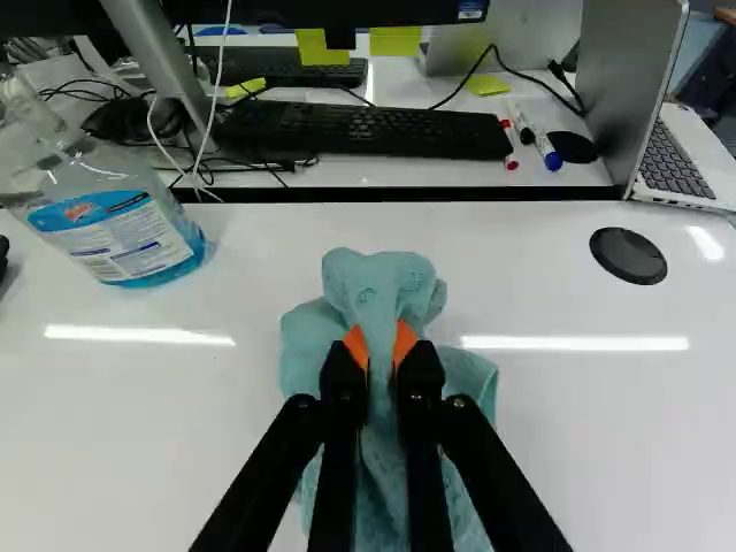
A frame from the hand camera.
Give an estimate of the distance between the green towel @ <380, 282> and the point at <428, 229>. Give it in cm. roughly 22.9 centimetres
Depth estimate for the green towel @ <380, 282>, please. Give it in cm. roughly 14.4 centimetres
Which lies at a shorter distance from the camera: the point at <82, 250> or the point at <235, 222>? the point at <82, 250>
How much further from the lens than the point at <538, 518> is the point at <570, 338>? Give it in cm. roughly 19.5 centimetres
